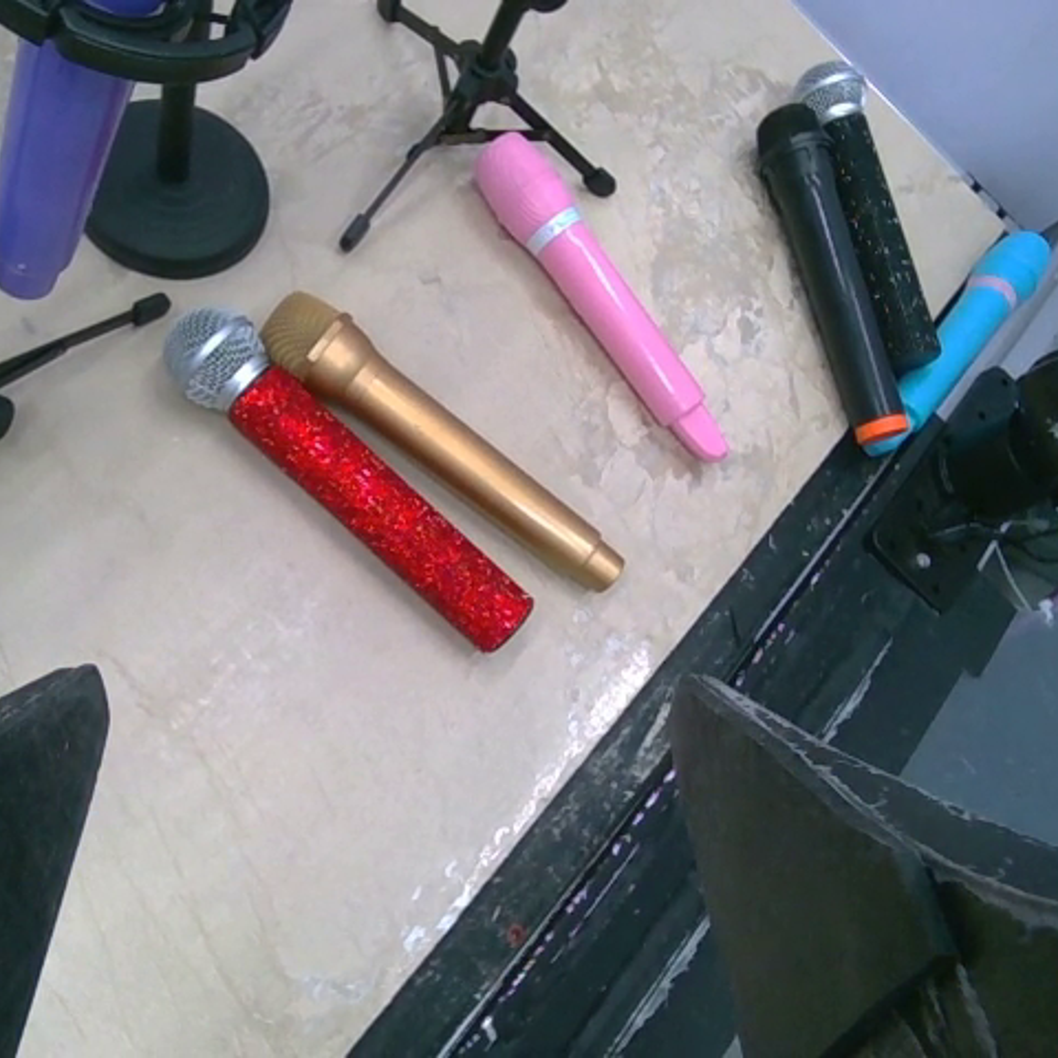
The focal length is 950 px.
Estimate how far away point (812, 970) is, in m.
0.09
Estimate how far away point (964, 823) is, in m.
0.09
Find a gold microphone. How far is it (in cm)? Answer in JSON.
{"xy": [320, 347], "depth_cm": 49.1}
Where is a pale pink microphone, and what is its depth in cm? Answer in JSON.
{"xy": [521, 186], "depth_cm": 57.0}
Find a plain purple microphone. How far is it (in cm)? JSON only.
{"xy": [67, 104], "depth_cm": 28.1}
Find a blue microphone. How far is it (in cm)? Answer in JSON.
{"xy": [1008, 274], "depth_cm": 69.8}
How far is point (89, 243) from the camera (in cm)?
51.7
